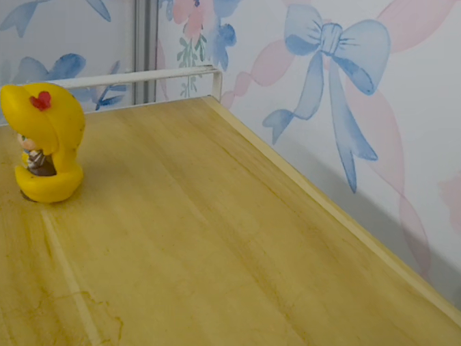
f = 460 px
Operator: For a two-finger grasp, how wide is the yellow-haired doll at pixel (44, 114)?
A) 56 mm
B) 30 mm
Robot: B) 30 mm
